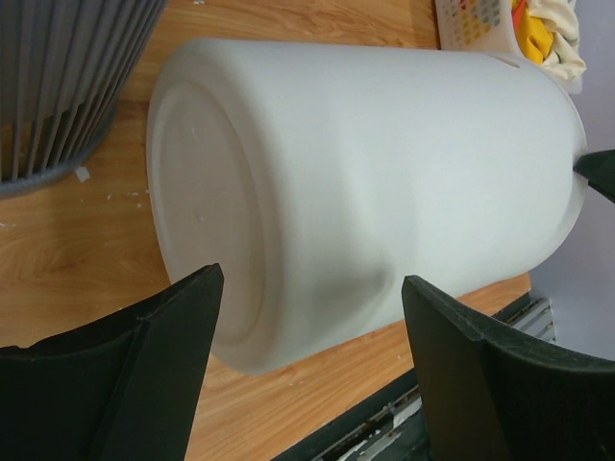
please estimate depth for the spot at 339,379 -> 0.333 metres
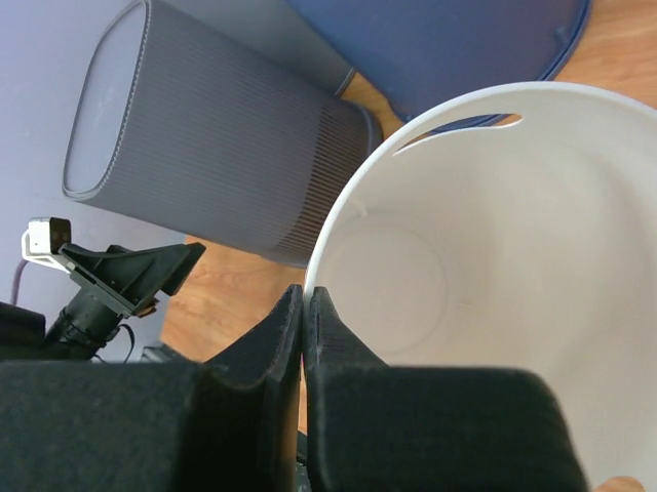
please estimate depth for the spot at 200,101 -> 0.365 metres
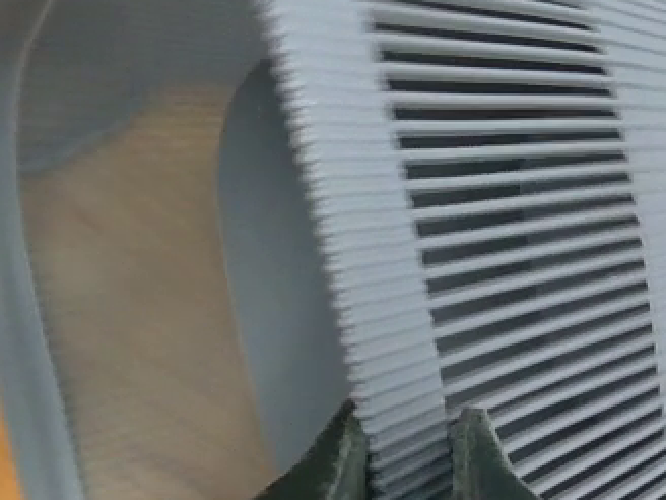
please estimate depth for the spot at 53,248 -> 0.345 metres
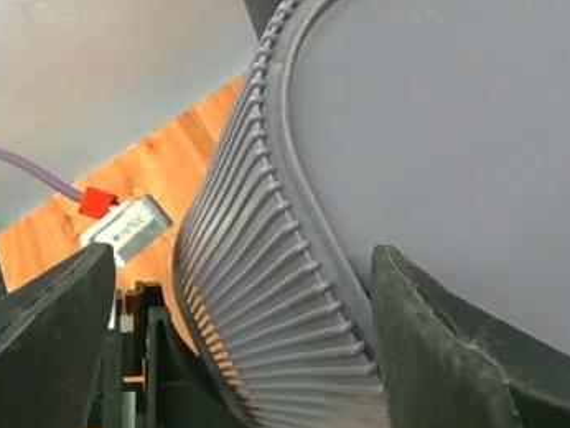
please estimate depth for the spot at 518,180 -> 0.176 metres
